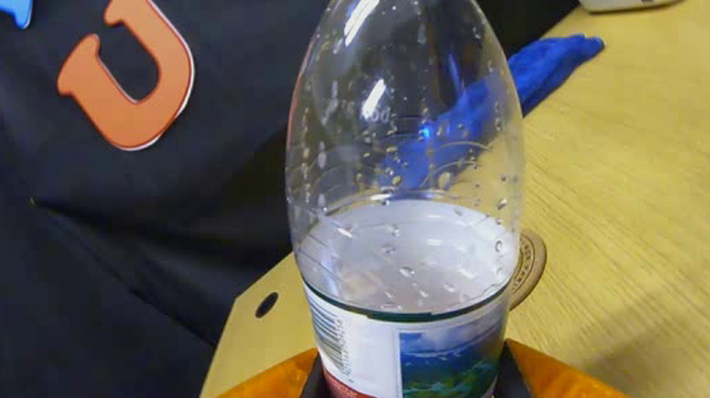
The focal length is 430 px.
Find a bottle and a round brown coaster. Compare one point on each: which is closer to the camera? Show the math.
Bottle: at (401, 133), depth ≈ 8.9 cm
Round brown coaster: at (529, 266), depth ≈ 30.6 cm
Comparison: 8.9 < 30.6
Answer: bottle
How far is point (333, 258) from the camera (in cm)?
9.7
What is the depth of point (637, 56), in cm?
43.7
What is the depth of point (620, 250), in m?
0.261
